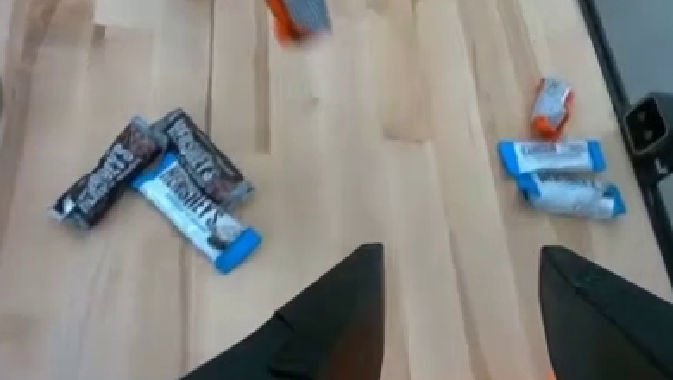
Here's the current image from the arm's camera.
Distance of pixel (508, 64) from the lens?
approx. 501 mm

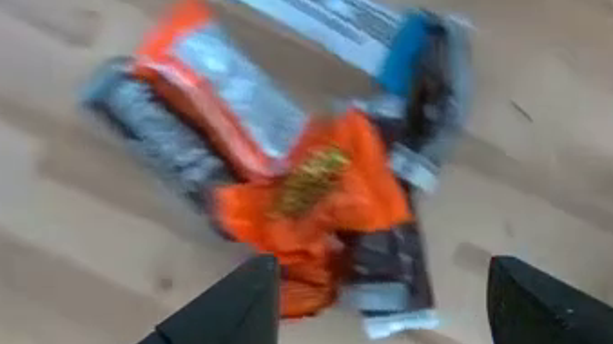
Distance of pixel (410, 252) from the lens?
approx. 246 mm

